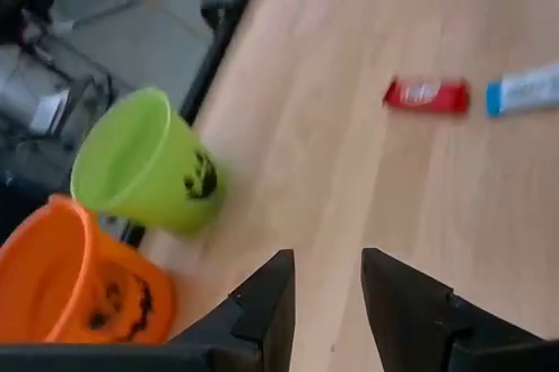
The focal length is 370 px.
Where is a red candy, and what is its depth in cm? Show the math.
Pixel: (440, 96)
Opposite edges: (385, 95), (469, 96)
Span in pixels = √((469 − 385)² + (96 − 95)²) = 84 px
Actual span ≈ 7.9 cm
Depth = focal length × actual span ÷ span in pixels = 370 × 7.9 ÷ 84 = 34.8 cm
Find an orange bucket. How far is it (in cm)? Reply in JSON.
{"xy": [54, 298], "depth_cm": 39.4}
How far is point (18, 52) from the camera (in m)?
2.78
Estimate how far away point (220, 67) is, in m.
0.58
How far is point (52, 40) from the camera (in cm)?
335.7
